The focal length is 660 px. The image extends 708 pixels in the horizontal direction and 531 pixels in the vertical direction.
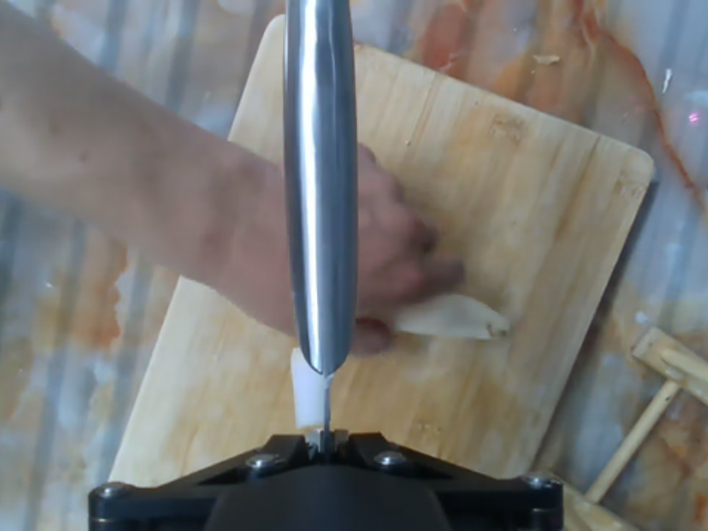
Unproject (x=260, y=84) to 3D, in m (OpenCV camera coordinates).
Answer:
(-0.052, -0.100, 0.366)

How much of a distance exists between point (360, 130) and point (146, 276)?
0.500ft

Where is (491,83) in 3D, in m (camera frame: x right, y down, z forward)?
(0.081, -0.107, 0.392)

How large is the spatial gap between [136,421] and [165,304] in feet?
0.227

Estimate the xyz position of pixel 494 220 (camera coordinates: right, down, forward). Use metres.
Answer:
(0.081, -0.026, 0.386)

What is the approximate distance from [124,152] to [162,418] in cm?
18.9

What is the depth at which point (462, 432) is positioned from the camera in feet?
1.305

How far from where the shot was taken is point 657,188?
40.6 cm

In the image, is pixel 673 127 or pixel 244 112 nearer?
pixel 244 112

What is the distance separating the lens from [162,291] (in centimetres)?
39.5

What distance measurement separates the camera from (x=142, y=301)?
0.395 m

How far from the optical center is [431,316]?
361 mm

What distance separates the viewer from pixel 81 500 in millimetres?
404

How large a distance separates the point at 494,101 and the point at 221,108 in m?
0.156

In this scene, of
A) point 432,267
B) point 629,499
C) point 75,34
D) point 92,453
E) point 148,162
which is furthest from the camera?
point 629,499

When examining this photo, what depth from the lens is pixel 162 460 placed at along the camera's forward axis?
389mm

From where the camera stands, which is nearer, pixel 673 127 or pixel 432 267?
pixel 432 267

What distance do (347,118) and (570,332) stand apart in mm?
289

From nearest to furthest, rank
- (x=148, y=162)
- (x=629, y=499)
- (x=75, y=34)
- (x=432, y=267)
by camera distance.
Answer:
1. (x=148, y=162)
2. (x=432, y=267)
3. (x=75, y=34)
4. (x=629, y=499)

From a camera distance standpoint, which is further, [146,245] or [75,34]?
[75,34]

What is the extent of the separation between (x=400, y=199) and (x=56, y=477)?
270 millimetres

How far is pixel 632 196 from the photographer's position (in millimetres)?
388

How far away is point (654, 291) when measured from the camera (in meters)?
0.414
